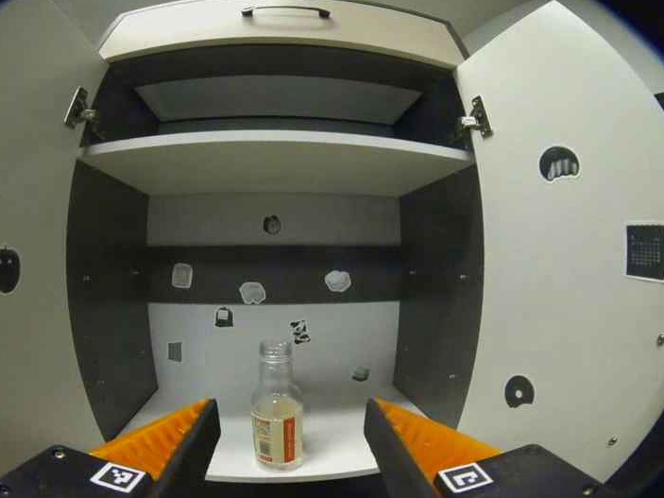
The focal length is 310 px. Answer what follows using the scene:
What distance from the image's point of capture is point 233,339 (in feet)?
1.64

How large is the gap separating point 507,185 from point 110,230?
50.0cm

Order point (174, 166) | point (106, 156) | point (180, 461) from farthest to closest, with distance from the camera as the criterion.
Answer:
point (174, 166)
point (106, 156)
point (180, 461)

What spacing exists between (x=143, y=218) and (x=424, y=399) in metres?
0.60

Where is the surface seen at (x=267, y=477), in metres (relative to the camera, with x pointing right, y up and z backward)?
(-0.065, -0.301, -0.249)

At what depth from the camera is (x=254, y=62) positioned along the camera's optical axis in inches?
13.16

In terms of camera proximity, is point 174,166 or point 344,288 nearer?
point 174,166

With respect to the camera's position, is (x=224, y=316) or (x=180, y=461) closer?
(x=180, y=461)

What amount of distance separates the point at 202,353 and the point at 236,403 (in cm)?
12.2

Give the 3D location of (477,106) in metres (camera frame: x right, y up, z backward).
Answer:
(0.181, 0.198, -0.299)

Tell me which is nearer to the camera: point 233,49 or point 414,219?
point 233,49

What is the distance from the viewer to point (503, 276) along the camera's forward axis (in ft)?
0.91

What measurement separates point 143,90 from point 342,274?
20.01 inches

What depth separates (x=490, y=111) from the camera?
28.0 centimetres

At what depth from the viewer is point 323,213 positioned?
0.54 metres

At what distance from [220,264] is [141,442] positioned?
1.473ft

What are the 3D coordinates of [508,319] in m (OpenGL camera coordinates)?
(0.181, -0.076, -0.261)

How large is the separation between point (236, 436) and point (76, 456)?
37.7 centimetres

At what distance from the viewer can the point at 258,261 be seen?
51.7cm

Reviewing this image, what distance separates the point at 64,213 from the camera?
22.0cm

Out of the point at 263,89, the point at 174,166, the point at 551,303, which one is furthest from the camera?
the point at 263,89

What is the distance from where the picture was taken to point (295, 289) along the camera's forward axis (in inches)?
20.66

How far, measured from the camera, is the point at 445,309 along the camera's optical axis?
1.307ft
